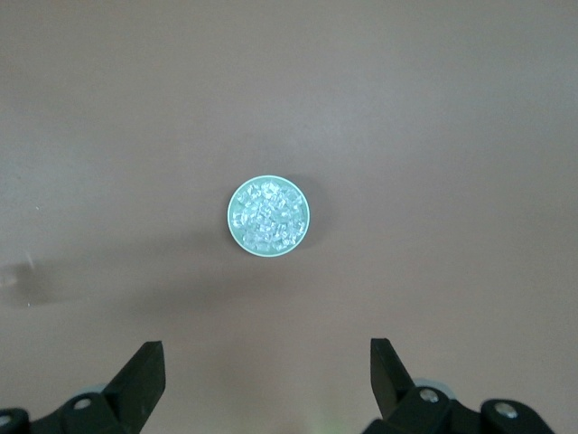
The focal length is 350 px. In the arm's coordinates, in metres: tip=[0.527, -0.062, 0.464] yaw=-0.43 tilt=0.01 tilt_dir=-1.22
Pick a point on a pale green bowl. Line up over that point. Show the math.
Pale green bowl: pixel (237, 232)
Going straight down, the gripper lands at: (279, 222)
Error right in the picture ~ -0.069 m
Error up in the picture ~ -0.015 m
Picture right, in the arm's axes = (cos(yaw), sin(yaw)) = (cos(-0.43), sin(-0.43)) = (0.909, -0.417)
Picture up, in the arm's axes = (-sin(yaw), cos(yaw)) = (0.417, 0.909)
Move = error right * picture right + error up * picture up = -0.069 * (0.909, -0.417) + (-0.015) * (0.417, 0.909) = (-0.069, 0.015) m
New position = tip + move = (0.527, -0.062) + (-0.069, 0.015) = (0.458, -0.047) m
Distance to move = sqrt((-0.069)**2 + 0.015**2) = 0.071 m
Lined up to begin with (within 0.02 m)? 0.071 >= 0.02, so no
